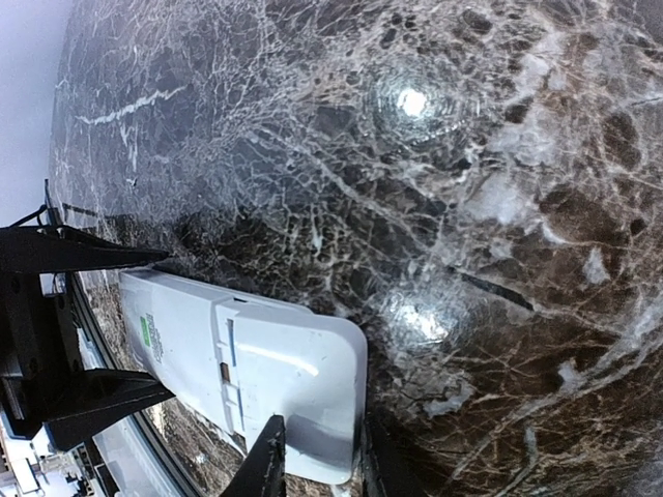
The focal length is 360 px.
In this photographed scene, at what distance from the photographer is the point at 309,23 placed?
91 mm

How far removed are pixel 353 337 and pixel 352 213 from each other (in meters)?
0.032

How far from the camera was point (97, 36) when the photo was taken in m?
0.248

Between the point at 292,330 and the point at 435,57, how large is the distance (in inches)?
2.99

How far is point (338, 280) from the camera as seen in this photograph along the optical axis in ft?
0.317

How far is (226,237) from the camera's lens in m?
0.129

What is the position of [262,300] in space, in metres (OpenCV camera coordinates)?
(-0.019, 0.017, 0.112)

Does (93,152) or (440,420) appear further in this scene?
(93,152)

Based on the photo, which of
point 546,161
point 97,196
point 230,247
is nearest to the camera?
point 546,161

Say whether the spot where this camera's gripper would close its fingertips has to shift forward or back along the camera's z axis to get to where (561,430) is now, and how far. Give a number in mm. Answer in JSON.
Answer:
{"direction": "back", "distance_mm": 34}

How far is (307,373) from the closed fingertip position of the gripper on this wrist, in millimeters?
20

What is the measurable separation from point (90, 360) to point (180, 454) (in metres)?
0.247

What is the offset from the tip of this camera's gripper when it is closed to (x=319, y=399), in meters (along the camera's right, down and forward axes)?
(-0.001, -0.012, -0.005)

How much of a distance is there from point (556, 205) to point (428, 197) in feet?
0.094

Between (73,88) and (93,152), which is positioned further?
(73,88)

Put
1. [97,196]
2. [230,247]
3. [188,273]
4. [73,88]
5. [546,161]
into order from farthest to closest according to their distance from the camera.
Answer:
[73,88], [97,196], [188,273], [230,247], [546,161]

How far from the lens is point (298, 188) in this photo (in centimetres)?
10.2

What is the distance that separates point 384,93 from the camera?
79 millimetres

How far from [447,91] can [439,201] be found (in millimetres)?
25

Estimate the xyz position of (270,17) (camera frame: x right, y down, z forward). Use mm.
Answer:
(-17, -78, 101)

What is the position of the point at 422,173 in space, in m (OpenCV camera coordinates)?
(0.023, -0.017, 0.077)

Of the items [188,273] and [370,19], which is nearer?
[370,19]

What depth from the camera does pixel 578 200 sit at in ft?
0.181

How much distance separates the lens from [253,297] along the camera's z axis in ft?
0.382

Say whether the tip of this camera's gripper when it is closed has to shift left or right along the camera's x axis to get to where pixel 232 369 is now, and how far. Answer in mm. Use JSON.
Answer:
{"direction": "left", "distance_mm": 30}

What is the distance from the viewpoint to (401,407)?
88mm
